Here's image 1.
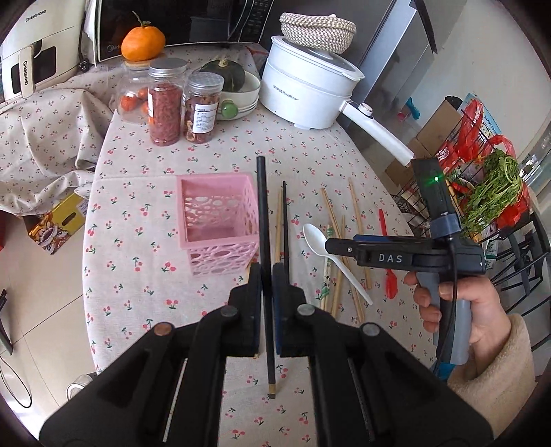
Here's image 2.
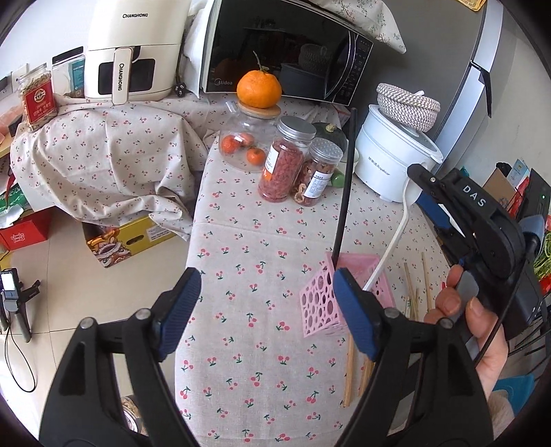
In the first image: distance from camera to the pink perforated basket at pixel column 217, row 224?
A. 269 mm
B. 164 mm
A
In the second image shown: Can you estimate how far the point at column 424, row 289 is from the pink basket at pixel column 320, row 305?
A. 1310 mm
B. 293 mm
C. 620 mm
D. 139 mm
B
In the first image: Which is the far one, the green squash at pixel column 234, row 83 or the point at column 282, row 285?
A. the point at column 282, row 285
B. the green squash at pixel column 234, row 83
B
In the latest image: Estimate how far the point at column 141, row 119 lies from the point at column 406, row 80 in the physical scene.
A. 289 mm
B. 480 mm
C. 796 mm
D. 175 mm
C
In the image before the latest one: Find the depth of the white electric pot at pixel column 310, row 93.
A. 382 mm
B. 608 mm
A
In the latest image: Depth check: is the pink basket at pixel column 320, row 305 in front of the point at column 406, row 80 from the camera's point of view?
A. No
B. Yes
B
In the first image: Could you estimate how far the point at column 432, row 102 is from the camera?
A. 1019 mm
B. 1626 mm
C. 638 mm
B
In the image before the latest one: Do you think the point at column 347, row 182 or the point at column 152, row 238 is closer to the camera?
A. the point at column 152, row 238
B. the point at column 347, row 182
A
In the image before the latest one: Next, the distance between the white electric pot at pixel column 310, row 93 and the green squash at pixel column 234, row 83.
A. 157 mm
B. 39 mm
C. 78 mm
A
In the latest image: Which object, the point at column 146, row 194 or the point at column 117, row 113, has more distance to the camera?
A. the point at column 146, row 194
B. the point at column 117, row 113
A
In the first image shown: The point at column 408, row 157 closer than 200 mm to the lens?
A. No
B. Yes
A
